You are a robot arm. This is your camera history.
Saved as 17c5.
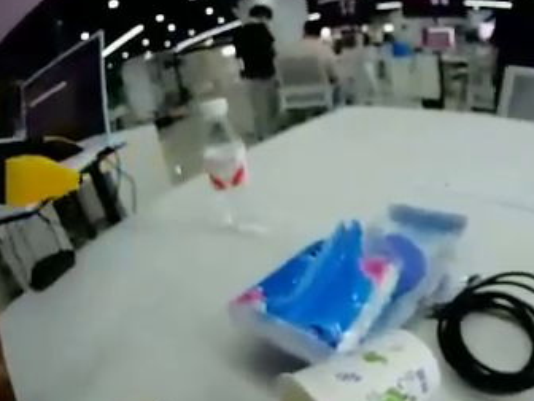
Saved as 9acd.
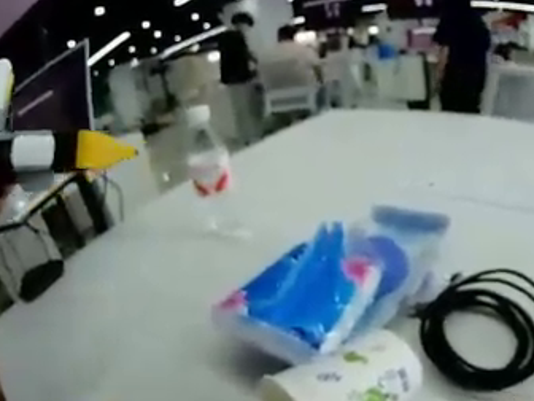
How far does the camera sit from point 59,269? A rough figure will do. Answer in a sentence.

Looking through the camera, point 59,269 is about 48 cm away.

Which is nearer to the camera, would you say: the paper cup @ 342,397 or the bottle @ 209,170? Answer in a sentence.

Between the paper cup @ 342,397 and the bottle @ 209,170, the one closer to the camera is the paper cup.

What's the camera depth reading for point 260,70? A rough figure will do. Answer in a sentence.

As far as I can tell, point 260,70 is 288 cm from the camera.

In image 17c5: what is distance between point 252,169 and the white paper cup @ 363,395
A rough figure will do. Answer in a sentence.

The distance separating point 252,169 and the white paper cup @ 363,395 is roughly 57 cm.

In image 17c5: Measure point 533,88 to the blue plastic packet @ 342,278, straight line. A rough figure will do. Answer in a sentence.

The vector from point 533,88 to the blue plastic packet @ 342,278 has a length of 145 cm.

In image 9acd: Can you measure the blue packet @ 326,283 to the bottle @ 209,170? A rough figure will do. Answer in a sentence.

distance from the blue packet @ 326,283 to the bottle @ 209,170 is roughly 21 cm

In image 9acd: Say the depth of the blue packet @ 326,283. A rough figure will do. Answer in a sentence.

The blue packet @ 326,283 sits 27 cm from the camera.

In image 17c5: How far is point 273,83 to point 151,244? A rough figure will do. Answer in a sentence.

Measured point to point, point 273,83 and point 151,244 are 321 cm apart.

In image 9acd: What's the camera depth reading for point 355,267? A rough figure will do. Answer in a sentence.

The camera depth at point 355,267 is 29 cm.

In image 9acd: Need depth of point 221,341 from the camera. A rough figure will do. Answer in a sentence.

The distance from the camera to point 221,341 is 28 cm.

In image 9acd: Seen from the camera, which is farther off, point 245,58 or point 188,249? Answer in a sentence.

Of point 245,58 and point 188,249, the one sitting further away is point 245,58.

